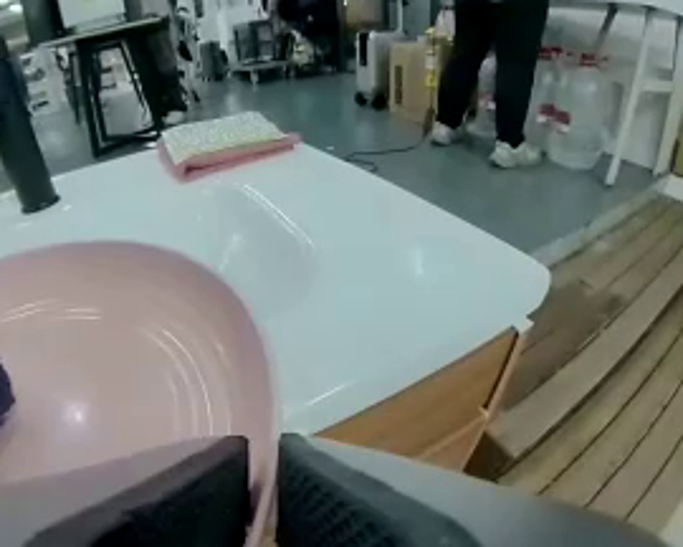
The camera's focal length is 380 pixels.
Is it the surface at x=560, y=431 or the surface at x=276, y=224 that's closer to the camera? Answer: The surface at x=276, y=224 is closer.
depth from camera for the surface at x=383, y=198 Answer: The depth is 0.32 m.
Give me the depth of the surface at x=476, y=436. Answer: The depth is 0.29 m.
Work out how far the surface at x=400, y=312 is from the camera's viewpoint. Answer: About 0.22 m.
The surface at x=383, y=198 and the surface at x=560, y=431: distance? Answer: Around 0.83 m, point to point.
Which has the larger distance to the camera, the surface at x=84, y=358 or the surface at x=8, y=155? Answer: That's the surface at x=8, y=155.
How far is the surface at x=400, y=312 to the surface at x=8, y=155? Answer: Around 0.38 m, point to point.
